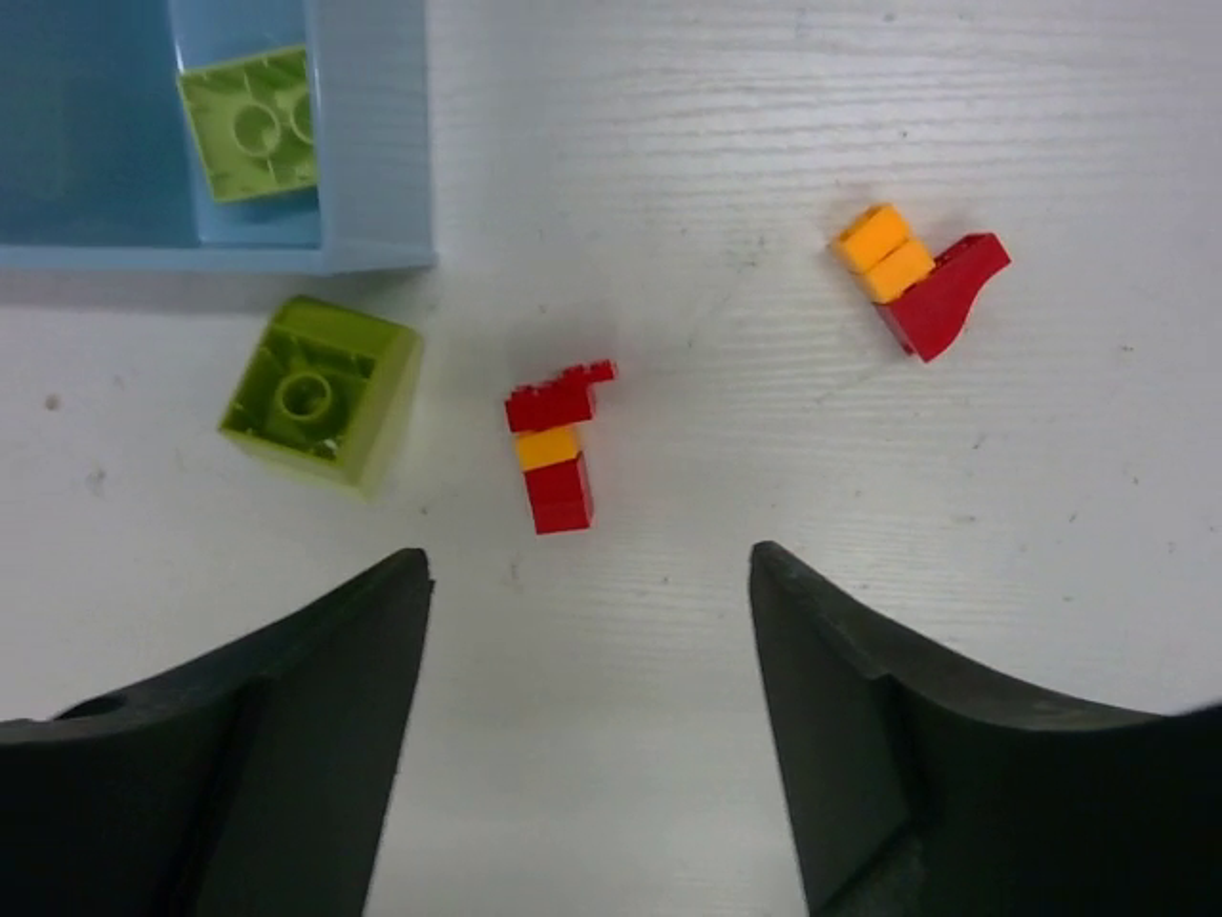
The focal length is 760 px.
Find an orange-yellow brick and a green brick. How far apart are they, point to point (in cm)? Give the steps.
Orange-yellow brick: pixel (548, 447), depth ≈ 21.5 cm
Green brick: pixel (319, 405), depth ≈ 19.6 cm
Difference in the image plane ≈ 5.9 cm
Depth difference = 21.5 - 19.6 = 1.9 cm
Straight-line distance = sqrt(difference in the image plane^2 + depth difference^2) = sqrt(5.9^2 + 1.9^2) = 6.2 cm
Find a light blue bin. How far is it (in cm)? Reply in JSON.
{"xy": [104, 190], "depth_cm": 18.1}
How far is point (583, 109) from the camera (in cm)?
20.3
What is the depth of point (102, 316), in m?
0.228
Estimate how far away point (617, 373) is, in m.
0.222
